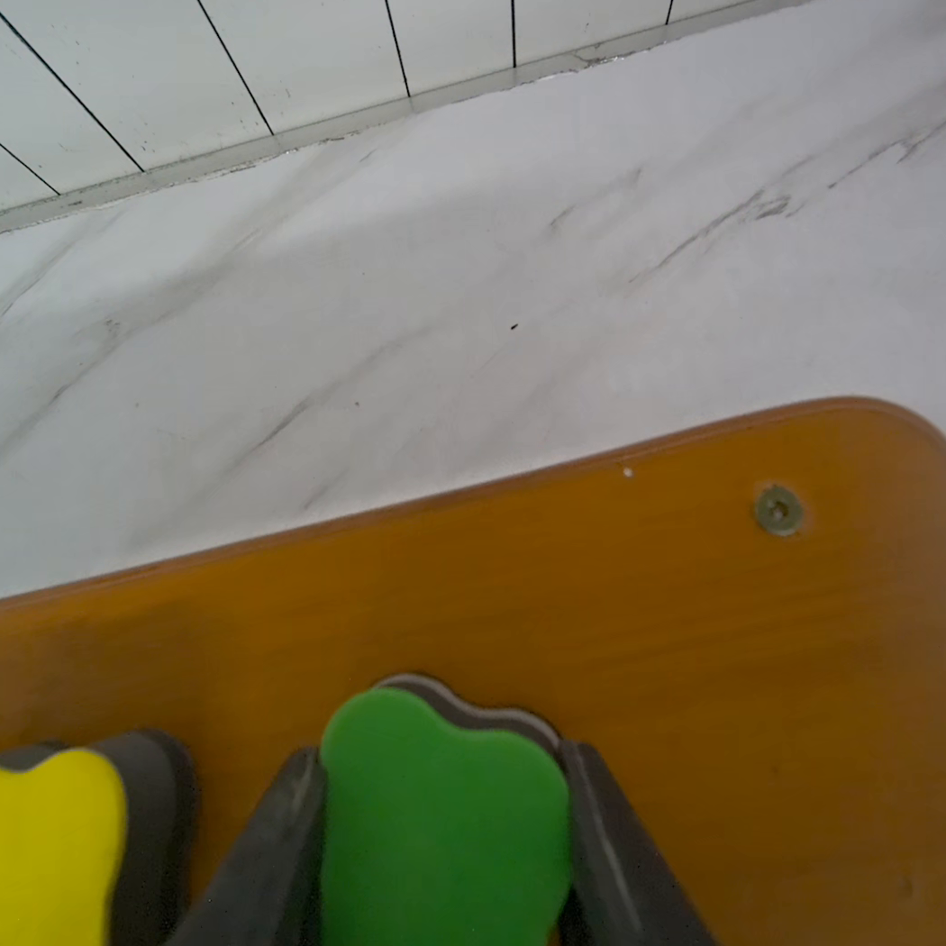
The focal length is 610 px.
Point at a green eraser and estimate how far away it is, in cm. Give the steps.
Pixel: (443, 829)
Edges: (325, 829), (570, 832)
Apparent size = √((570 - 325)² + (832 - 829)²) = 245 px
Real size ≈ 3.2 cm
Distance from the camera = focal length × real size / apparent size = 610 × 3.2 / 245 = 8.0 cm
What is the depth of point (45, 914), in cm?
8.9
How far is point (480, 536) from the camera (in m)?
0.111
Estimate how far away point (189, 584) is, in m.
0.117
